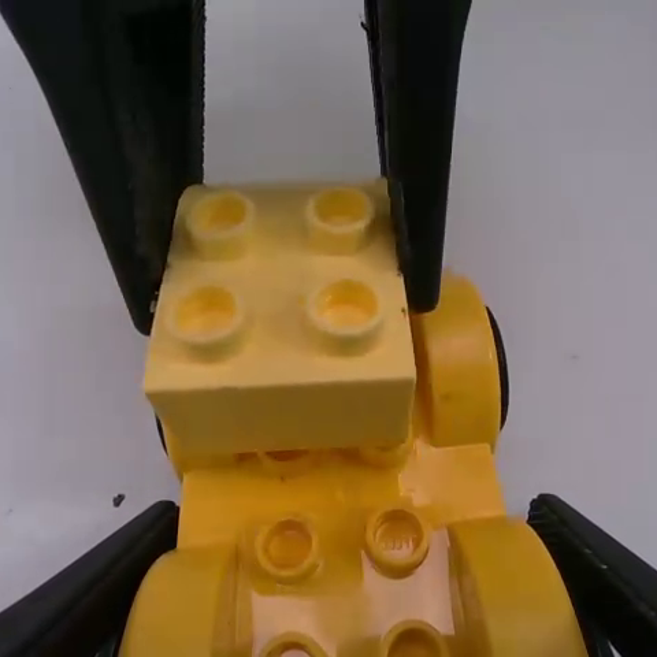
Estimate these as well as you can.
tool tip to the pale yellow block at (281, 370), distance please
5 centimetres from the fingertips.

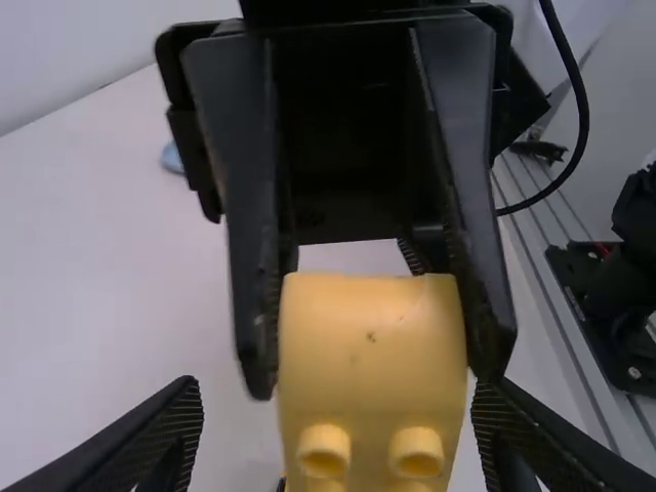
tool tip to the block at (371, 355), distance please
4 centimetres from the fingertips.

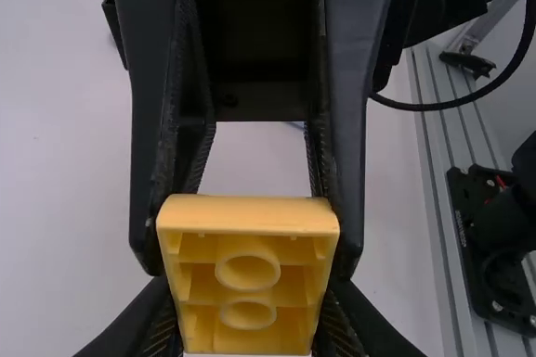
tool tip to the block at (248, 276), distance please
2 centimetres from the fingertips.

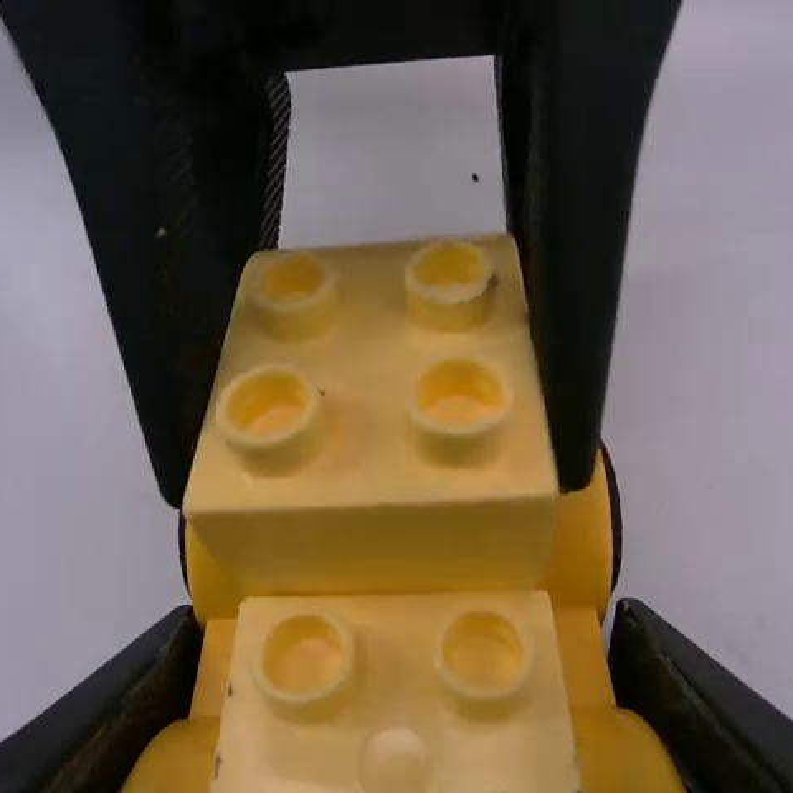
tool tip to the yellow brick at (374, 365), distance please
5 centimetres from the fingertips.

